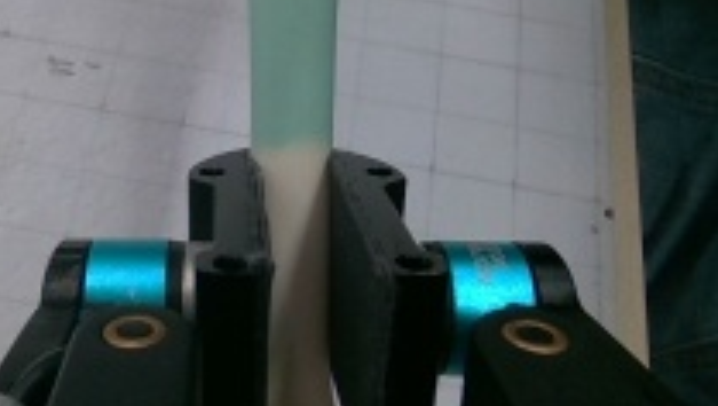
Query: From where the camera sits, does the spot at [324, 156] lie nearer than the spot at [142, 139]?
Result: yes
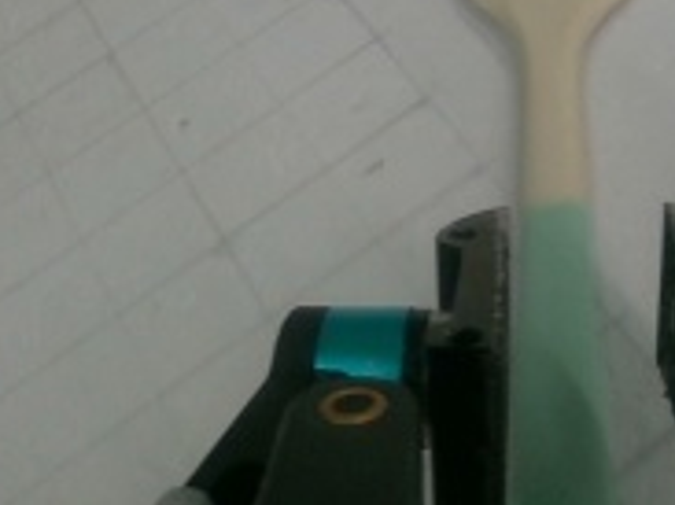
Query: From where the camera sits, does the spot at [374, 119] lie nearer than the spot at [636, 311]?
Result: no
